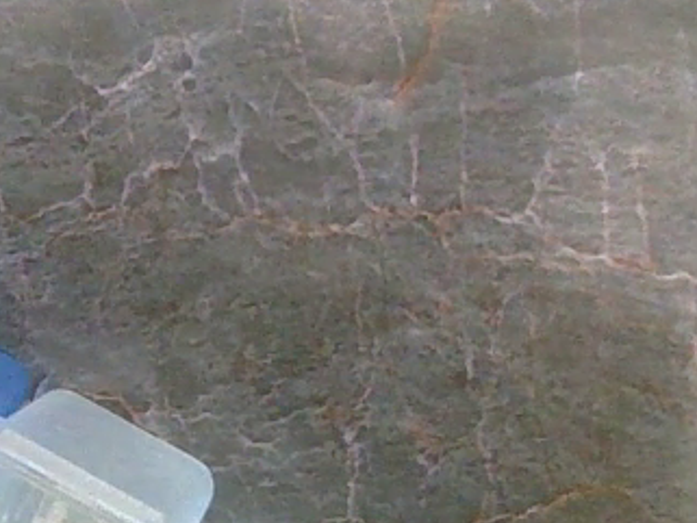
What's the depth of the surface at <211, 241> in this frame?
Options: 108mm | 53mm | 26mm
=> 108mm
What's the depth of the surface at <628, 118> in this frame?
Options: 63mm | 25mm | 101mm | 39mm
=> 101mm
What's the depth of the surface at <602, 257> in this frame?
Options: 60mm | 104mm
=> 104mm
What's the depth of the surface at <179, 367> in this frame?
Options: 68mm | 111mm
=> 111mm
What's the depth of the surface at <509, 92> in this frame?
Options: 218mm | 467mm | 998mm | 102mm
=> 102mm
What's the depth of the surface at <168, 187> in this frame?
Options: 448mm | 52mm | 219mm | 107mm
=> 107mm
